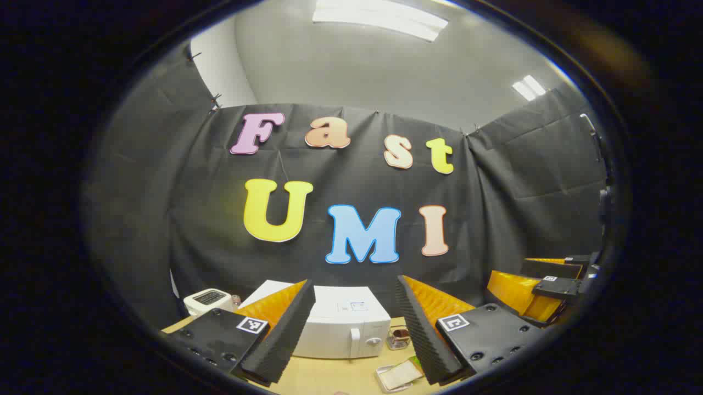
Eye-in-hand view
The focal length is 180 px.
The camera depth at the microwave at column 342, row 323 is 0.367 m.
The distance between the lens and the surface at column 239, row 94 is 1.466 m.
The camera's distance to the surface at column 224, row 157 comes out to 0.773 m.
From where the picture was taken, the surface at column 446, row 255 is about 0.848 m away.
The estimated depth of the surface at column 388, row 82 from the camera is 1.620 m.
